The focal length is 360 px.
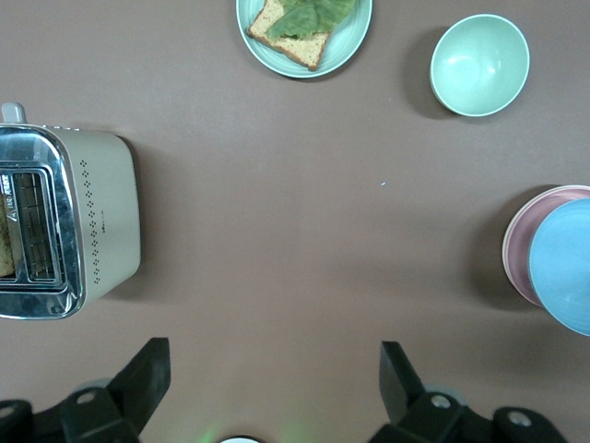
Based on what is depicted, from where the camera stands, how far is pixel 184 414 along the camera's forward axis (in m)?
0.686

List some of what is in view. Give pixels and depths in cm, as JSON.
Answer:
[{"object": "pink plate", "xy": [518, 250], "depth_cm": 56.8}, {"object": "blue plate", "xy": [568, 268], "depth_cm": 49.4}]

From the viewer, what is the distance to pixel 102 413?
9.7 cm

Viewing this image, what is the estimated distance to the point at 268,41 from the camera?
0.535 meters

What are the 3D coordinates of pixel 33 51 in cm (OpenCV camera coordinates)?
(-42.7, -28.1, 57.3)

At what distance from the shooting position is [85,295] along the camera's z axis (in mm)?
479

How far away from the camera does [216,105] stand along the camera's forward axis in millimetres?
576

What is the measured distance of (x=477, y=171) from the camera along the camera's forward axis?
57.6cm

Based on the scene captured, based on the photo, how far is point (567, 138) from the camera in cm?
55.9

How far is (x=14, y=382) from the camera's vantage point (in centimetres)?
69.1

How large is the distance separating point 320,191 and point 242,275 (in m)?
0.199

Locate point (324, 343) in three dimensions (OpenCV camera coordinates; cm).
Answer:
(4.9, 21.3, 64.4)

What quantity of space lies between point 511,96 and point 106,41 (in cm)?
62.9

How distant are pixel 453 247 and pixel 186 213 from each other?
0.456 m

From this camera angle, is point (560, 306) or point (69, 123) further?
point (69, 123)

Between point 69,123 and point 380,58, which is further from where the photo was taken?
point 69,123

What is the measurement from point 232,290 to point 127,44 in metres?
0.437

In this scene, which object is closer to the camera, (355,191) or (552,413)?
(355,191)
